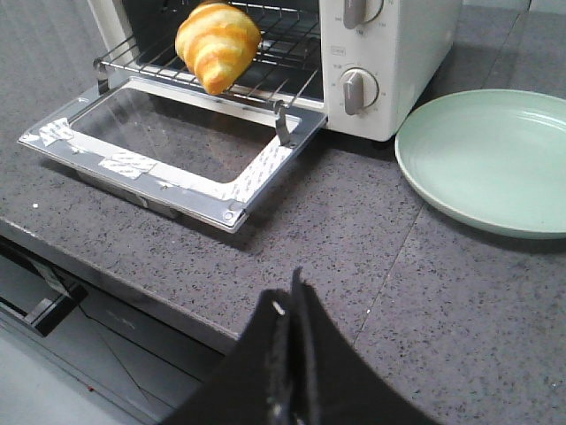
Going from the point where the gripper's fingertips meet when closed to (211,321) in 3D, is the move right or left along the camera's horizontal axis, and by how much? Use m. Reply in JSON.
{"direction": "left", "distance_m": 0.053}

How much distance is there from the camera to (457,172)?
398mm

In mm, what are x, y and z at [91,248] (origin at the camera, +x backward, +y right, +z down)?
(-380, -164, 40)

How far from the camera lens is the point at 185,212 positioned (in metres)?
0.35

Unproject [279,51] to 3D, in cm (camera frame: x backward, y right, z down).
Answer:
(-55.5, -0.1, -19.1)

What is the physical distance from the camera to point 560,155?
1.308ft

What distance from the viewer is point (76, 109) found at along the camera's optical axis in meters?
0.49

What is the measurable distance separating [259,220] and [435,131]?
200 mm

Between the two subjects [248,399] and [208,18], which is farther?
[208,18]

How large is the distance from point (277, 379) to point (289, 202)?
32.4cm

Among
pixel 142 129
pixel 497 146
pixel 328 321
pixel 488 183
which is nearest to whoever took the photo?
pixel 328 321

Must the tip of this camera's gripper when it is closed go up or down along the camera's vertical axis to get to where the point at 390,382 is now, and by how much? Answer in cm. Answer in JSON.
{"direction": "down", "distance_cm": 8.0}

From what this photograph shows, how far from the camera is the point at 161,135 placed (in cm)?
49.6

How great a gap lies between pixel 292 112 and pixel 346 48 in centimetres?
9.2

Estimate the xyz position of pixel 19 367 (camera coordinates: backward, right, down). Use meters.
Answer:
(-1.168, -0.695, 0.440)

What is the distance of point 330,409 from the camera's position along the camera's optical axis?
64 mm

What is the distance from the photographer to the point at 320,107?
430 millimetres

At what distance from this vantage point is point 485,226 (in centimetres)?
32.8

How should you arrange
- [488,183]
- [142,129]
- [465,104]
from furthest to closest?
[142,129]
[465,104]
[488,183]

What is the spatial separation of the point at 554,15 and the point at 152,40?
0.56 metres

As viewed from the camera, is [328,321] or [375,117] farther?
[375,117]

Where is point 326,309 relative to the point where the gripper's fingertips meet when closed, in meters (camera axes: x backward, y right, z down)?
(-0.197, 0.030, 0.045)

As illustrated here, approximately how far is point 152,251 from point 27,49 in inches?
21.45

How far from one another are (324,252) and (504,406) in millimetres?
156

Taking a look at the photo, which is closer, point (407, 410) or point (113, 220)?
point (407, 410)

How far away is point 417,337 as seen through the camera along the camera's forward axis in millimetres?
291

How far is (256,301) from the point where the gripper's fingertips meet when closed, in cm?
21.2
